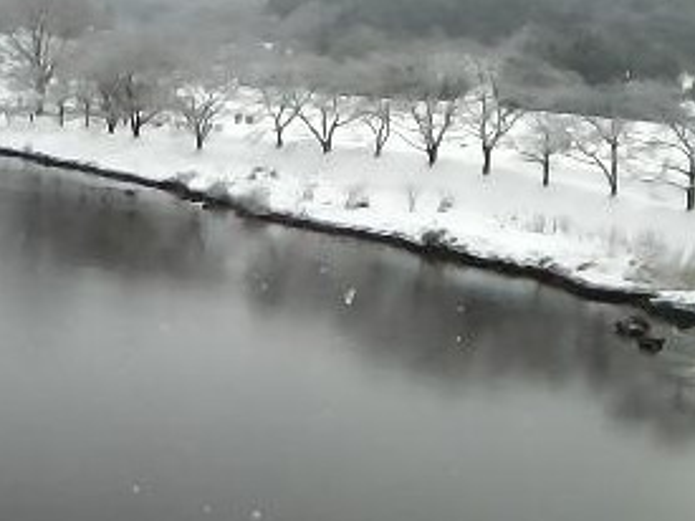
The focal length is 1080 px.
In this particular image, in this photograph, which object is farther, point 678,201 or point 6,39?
point 6,39

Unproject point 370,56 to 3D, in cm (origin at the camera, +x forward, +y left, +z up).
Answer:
(5463, -98, 984)

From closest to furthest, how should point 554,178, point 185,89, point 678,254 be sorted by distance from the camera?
point 678,254 < point 554,178 < point 185,89

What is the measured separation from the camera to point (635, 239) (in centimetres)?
3639

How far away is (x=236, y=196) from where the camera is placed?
44.2 m

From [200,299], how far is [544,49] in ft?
128

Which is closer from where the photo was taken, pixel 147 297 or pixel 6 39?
pixel 147 297

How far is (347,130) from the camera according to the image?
174 feet

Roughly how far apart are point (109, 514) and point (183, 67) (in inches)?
1704

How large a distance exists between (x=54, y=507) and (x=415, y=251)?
2459 cm

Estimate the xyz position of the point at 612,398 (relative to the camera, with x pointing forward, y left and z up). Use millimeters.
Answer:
(22614, -5309, -2819)

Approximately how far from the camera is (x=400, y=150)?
159ft

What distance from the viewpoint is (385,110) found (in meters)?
47.3

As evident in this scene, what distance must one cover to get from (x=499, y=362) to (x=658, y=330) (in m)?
6.14

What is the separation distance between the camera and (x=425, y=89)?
47455 mm

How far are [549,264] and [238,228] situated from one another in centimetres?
1144

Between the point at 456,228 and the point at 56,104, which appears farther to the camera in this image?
the point at 56,104

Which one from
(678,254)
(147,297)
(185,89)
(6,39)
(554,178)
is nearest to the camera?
(147,297)

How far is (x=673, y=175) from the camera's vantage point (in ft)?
133

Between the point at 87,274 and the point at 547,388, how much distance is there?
13.2 metres

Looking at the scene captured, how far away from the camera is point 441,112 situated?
156ft

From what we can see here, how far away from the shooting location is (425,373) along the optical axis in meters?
23.0

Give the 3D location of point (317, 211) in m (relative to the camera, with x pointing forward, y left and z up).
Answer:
(42.26, 1.21, 1.88)
